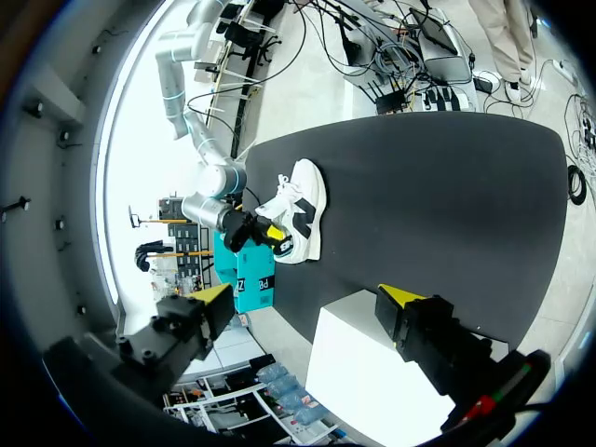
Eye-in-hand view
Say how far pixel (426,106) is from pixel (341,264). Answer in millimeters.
939

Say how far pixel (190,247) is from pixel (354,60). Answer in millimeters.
3118

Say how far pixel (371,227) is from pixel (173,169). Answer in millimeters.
3333

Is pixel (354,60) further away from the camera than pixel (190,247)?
no

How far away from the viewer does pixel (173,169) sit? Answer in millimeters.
2665

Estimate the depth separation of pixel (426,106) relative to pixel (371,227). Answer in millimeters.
354

